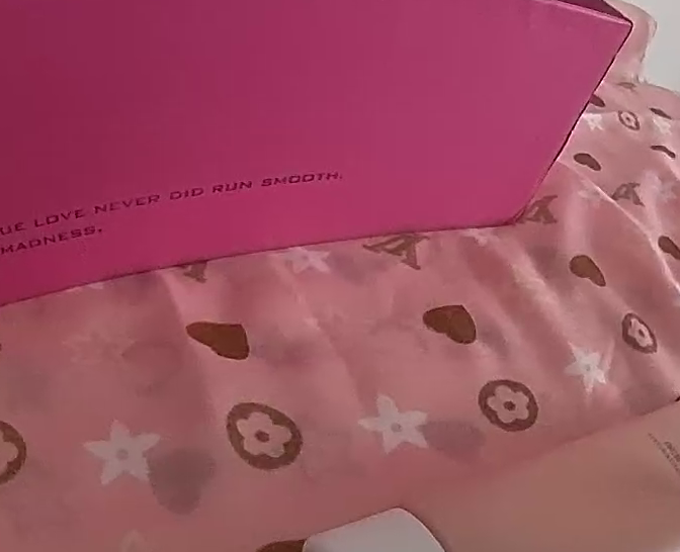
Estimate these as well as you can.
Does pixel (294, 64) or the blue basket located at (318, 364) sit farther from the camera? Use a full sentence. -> I don't see any blue basket in this image.
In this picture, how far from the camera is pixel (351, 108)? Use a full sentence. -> The depth of pixel (351, 108) is 19.4 centimetres.
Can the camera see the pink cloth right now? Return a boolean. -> true
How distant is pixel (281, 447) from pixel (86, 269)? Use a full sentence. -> Pixel (86, 269) and pixel (281, 447) are 9.1 centimetres apart.
